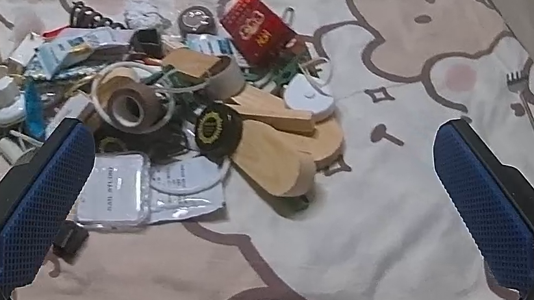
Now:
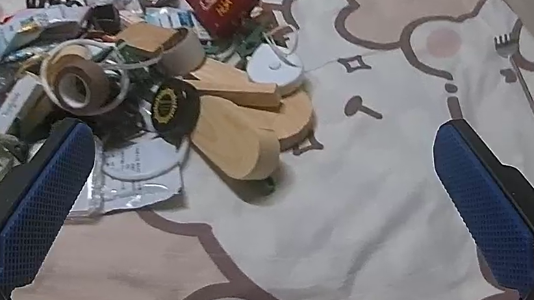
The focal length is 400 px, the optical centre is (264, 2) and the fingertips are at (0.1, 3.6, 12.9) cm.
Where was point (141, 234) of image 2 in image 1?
[186, 243]
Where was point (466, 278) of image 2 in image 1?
[474, 287]
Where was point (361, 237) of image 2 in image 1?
[383, 249]
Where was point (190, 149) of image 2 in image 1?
[231, 167]
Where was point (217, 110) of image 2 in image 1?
[259, 133]
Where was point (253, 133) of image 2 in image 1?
[293, 155]
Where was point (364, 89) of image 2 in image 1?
[388, 119]
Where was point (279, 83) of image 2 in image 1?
[313, 111]
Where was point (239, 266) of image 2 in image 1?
[276, 272]
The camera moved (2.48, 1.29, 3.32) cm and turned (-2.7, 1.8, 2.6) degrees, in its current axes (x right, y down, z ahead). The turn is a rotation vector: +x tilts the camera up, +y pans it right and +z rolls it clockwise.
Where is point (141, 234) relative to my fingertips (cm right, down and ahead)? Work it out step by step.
Same point in image 1: (186, 243)
Lens distortion: too large to triangulate
Estimated depth ≈ 23.4 cm
Right of the camera ≈ -8.5 cm
Down from the camera ≈ 16.1 cm
Offset = (right, down, depth) − fingertips = (-8.5, 16.1, 23.4) − (0.1, 3.6, 12.9) = (-8.6, 12.5, 10.5) cm
Between the fingers? no
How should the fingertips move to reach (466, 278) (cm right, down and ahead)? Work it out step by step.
Same point in image 1: (474, 287)
Lens distortion: too large to triangulate
Estimated depth ≈ 18.9 cm
Right of the camera ≈ 13.2 cm
Down from the camera ≈ 18.0 cm
Offset = (right, down, depth) − fingertips = (13.2, 18.0, 18.9) − (0.1, 3.6, 12.9) = (13.1, 14.4, 6.0) cm
Between the fingers? no
